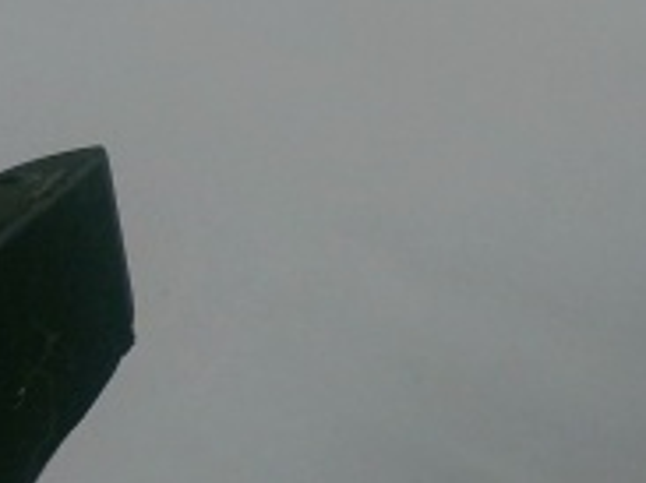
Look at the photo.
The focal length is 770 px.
(1) depth of pixel (x=305, y=245)
Options: 34.7 cm | 21.3 cm
Solution: 21.3 cm
(2) From where this photo was taken, how far away is pixel (x=538, y=114)?
Options: 101.0 cm | 11.2 cm | 48.5 cm | 23.3 cm
Solution: 23.3 cm
(3) Give me the range from the camera to pixel (x=234, y=386).
Options: 18.5 cm | 42.6 cm | 28.1 cm | 64.7 cm
Solution: 18.5 cm
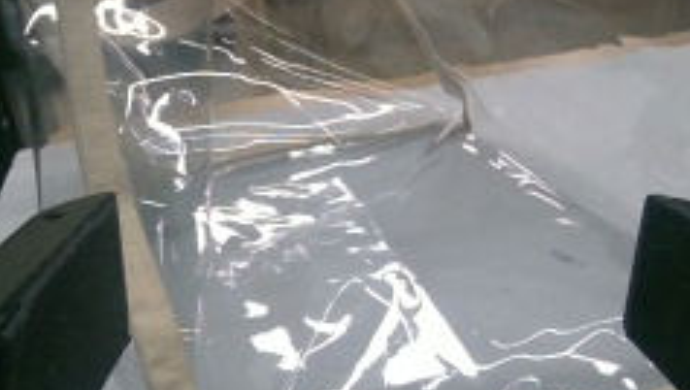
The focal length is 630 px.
(4) depth of pixel (x=345, y=330)
Options: 43.2 cm | 23.1 cm
Solution: 23.1 cm
(5) From where this photo was taken, how far away is pixel (x=222, y=304)?
Options: 42.1 cm | 24.9 cm
Solution: 24.9 cm
(6) Give me the range from the camera to pixel (x=216, y=353).
Options: 22.4 cm | 40.2 cm
Solution: 22.4 cm
